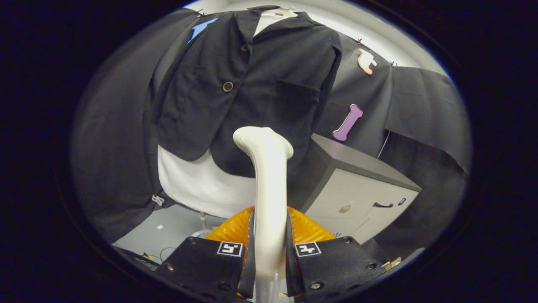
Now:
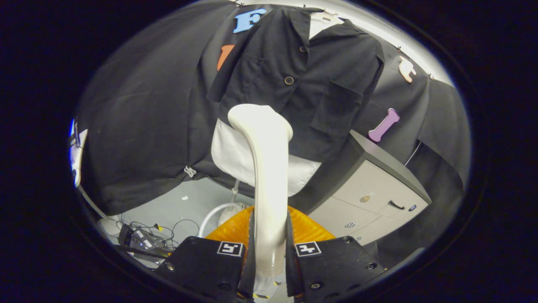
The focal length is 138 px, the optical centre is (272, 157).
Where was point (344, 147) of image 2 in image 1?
[307, 156]
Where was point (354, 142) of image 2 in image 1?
[318, 149]
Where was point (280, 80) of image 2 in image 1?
[217, 88]
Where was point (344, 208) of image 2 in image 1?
[324, 223]
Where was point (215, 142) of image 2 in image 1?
[161, 172]
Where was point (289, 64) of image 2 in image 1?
[228, 67]
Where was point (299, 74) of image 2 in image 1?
[239, 77]
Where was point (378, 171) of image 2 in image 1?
[352, 177]
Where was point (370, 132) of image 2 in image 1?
[334, 132]
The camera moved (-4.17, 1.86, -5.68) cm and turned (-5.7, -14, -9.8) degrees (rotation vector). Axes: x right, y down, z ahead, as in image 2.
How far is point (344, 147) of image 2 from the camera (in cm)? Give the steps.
Same point in image 1: (307, 156)
Lens distortion: too large to triangulate
Depth by eye ~ 35.4 cm
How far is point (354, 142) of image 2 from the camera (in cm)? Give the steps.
Same point in image 1: (318, 149)
Lens distortion: too large to triangulate
Depth by eye ~ 30.4 cm
